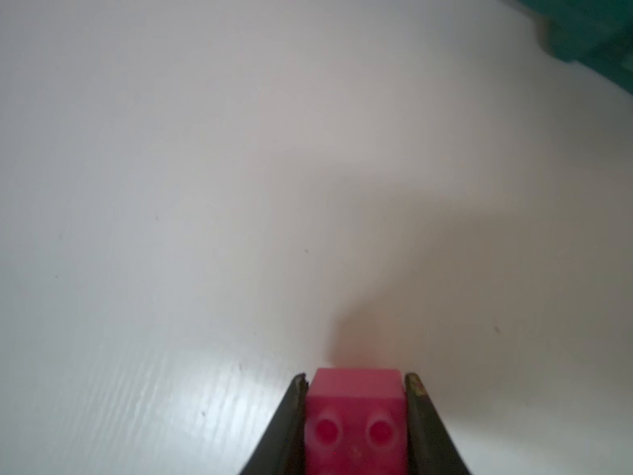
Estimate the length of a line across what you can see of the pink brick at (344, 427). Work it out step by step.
Real size ~ 2.7 cm
Edge pixels: (305, 427), (406, 427)
Size in the image = 406 - 305 = 101 px
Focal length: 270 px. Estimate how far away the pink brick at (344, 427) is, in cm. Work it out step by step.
Distance from the camera = focal length * real size / size in the image = 270 * 2.7 / 101 = 7.2 cm
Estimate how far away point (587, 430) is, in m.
0.112
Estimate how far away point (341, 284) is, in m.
0.113
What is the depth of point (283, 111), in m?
0.115
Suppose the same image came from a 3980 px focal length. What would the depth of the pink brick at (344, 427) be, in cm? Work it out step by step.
Distance from the camera = focal length * real size / size in the image = 3980 * 2.7 / 101 = 106.4 cm
